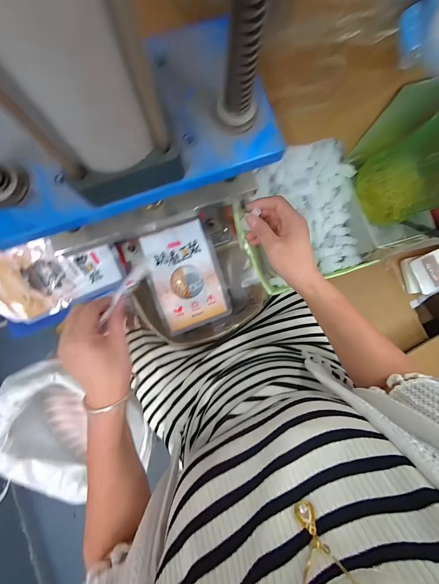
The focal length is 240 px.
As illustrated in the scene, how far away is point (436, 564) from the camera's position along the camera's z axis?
0.450 feet

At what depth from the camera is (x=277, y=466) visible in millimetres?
202

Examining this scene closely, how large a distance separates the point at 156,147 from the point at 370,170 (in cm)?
35.4

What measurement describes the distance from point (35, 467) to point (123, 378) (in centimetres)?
64.9

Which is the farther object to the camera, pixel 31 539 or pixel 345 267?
pixel 31 539

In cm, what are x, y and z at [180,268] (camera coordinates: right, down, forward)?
(-5.9, -3.5, 36.3)

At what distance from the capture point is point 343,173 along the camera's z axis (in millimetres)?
360

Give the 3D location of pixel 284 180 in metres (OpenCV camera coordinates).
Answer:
(0.103, -0.177, 0.385)

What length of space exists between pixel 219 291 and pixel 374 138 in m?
0.311

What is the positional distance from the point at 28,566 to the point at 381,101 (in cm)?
170.4

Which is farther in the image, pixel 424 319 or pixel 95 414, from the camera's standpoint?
pixel 424 319

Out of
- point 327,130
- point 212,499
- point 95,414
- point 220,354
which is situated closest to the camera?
point 212,499

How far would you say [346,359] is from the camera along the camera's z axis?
34.8 cm

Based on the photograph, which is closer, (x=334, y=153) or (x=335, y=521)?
(x=335, y=521)

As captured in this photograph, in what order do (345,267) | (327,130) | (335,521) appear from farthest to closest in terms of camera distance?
(345,267) > (327,130) > (335,521)

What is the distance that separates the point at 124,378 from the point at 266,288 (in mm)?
235

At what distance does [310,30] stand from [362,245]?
11.31 inches

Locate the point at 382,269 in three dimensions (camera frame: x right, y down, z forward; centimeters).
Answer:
(57.5, -8.0, 85.4)

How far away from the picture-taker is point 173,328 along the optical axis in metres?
0.376

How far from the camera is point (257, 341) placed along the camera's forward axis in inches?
20.58

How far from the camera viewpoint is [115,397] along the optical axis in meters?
0.269

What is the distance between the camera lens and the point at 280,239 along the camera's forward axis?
297 mm

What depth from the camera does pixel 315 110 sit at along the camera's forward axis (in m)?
0.268
